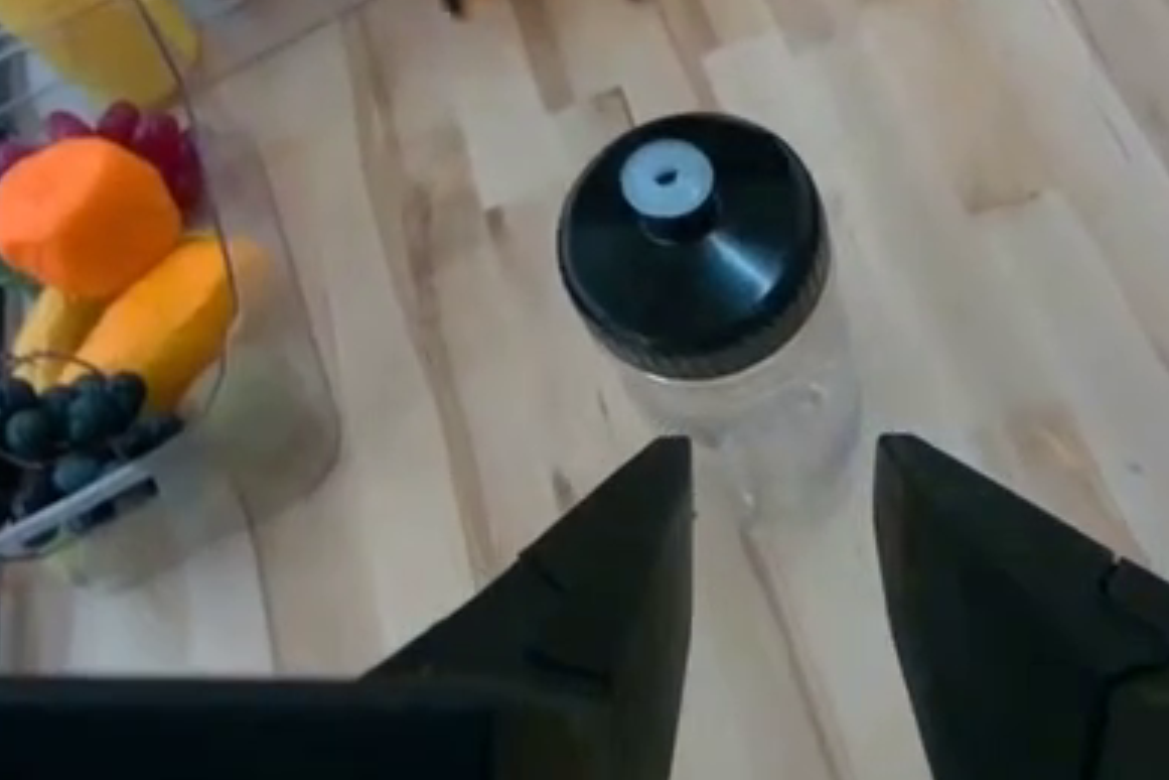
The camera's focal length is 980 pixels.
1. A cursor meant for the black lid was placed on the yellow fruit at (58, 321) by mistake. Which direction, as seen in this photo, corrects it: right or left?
right
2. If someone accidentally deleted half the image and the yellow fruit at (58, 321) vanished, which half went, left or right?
left
